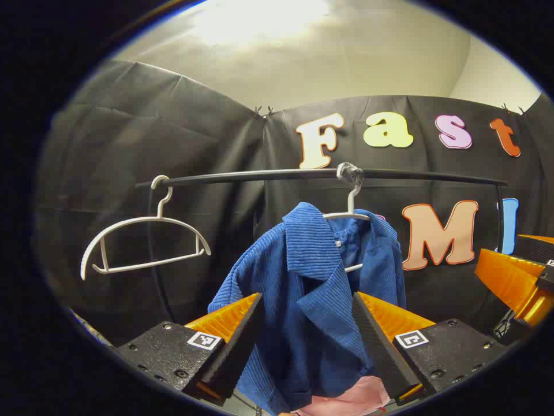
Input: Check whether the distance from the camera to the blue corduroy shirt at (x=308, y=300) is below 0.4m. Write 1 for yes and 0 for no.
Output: 1
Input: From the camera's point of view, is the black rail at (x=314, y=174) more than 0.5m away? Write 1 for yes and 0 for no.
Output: 0
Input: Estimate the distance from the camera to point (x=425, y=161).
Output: 0.55m.
